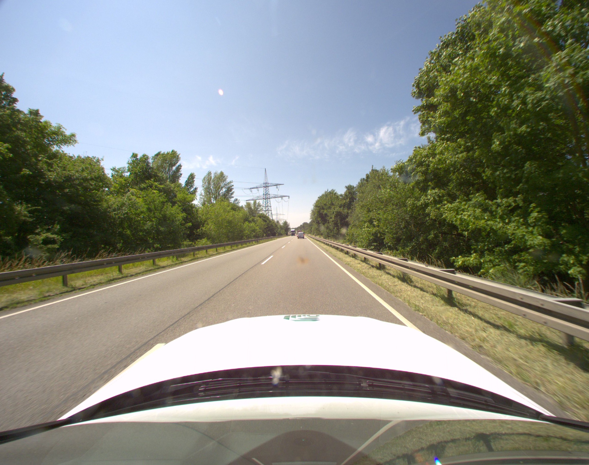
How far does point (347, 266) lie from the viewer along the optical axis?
32.3 feet

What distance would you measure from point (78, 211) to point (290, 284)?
13.2 m

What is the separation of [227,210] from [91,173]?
21433 millimetres

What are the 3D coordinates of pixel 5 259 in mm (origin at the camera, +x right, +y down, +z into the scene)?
(-11746, 1122, 8825)

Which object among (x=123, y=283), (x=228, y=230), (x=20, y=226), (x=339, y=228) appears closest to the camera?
(x=123, y=283)

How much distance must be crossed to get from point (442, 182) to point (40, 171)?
20652 mm

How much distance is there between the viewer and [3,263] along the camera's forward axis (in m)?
8.69

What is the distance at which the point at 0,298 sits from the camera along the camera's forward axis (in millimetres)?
5710

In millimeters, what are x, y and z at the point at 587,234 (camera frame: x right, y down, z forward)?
(7390, 77, 5643)

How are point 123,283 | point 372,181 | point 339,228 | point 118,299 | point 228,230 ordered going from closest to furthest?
point 118,299 < point 123,283 < point 372,181 < point 228,230 < point 339,228

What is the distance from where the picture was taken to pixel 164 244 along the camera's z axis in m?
17.4

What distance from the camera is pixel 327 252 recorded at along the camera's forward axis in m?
16.9

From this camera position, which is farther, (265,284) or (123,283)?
(123,283)

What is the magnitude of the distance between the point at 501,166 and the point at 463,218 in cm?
181

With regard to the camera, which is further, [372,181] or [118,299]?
[372,181]

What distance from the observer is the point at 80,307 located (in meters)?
4.71

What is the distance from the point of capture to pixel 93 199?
12.7m

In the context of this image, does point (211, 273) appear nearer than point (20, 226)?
Yes

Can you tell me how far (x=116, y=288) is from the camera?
6.48 meters

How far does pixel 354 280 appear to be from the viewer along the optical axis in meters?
6.78

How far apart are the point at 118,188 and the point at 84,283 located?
16284 mm

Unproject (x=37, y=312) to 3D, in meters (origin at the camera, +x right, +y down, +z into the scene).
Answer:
(-5.31, 1.64, 4.47)

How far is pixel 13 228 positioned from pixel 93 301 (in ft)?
26.2
